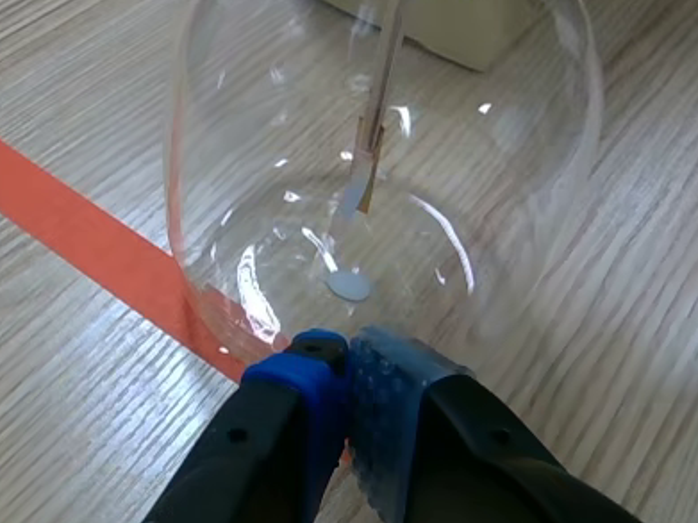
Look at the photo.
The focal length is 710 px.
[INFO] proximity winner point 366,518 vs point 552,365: point 366,518
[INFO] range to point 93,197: 20.7 cm
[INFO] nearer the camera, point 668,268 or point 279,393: point 279,393
